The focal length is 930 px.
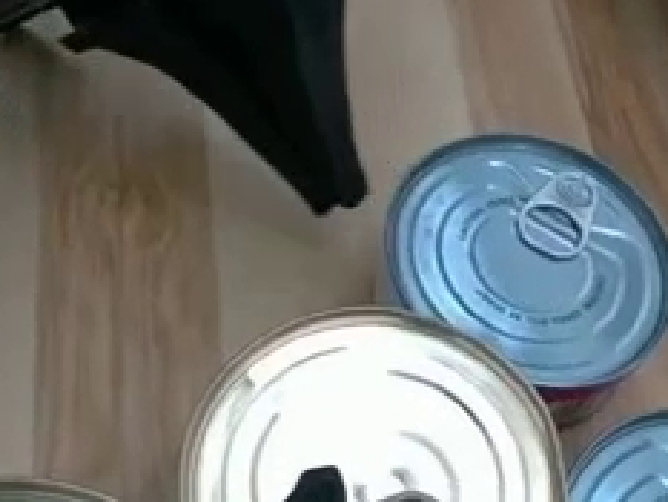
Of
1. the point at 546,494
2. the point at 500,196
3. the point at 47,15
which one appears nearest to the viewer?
the point at 546,494

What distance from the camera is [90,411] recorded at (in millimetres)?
253

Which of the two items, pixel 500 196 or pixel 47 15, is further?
pixel 47 15

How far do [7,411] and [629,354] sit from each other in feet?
0.524

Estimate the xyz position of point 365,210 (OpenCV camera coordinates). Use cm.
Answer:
(1.1, -1.2, 30.0)

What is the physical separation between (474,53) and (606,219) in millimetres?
108

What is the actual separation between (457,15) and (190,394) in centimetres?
18.1

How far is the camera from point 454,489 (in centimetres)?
20.7

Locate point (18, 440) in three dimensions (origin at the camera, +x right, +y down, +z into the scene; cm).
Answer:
(-7.6, 4.8, 24.7)

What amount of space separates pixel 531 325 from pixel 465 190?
44 millimetres

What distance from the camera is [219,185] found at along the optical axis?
299mm

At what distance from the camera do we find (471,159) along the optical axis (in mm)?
268

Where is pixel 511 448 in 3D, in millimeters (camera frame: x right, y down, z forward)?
(42, 46, 212)

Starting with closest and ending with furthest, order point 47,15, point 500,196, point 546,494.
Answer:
point 546,494 → point 500,196 → point 47,15

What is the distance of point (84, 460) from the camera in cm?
24.5

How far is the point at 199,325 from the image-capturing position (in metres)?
0.270

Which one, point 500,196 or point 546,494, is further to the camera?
point 500,196

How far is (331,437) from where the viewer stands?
0.212m

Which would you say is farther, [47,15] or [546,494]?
[47,15]

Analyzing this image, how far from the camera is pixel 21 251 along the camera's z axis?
10.95 inches

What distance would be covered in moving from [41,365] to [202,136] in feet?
0.292

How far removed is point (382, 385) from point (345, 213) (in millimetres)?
90

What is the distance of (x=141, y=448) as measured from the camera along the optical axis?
0.248m
